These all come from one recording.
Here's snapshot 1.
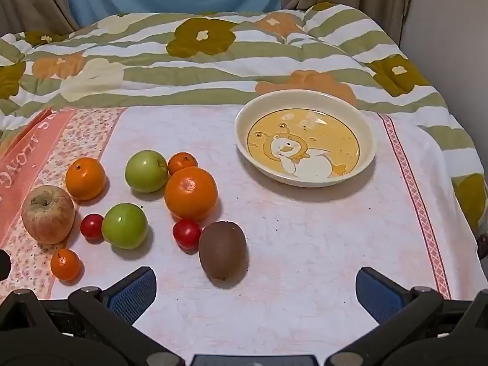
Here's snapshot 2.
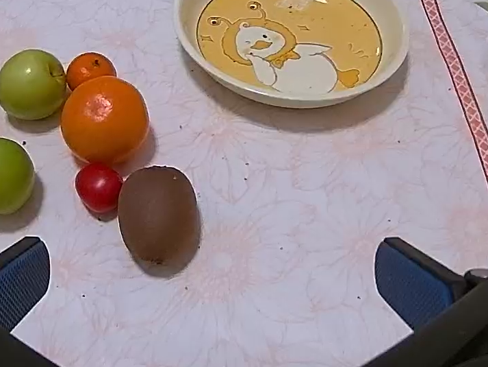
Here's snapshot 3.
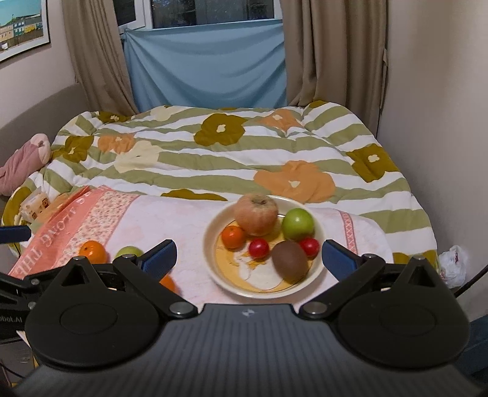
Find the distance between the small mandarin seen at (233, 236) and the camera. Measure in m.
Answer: 0.351 metres
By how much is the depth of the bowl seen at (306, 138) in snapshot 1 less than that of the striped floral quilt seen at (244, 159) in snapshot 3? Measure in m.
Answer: 0.437 metres
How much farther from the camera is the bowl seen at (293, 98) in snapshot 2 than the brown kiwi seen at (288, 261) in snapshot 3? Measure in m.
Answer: 0.053 metres
